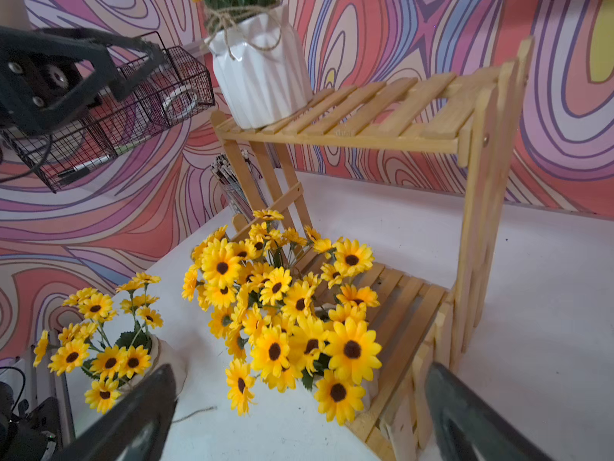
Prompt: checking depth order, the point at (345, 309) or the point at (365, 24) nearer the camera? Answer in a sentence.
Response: The point at (345, 309) is nearer the lens.

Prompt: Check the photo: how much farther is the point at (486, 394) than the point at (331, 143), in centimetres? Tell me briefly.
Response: About 7.9 cm.

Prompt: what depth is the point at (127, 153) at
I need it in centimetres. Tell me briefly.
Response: Roughly 61.9 cm.

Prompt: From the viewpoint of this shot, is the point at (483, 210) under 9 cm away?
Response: no

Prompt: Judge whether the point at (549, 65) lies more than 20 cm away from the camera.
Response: yes

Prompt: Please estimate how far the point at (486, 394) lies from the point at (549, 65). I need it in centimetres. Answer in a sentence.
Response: I get 43.4 cm.

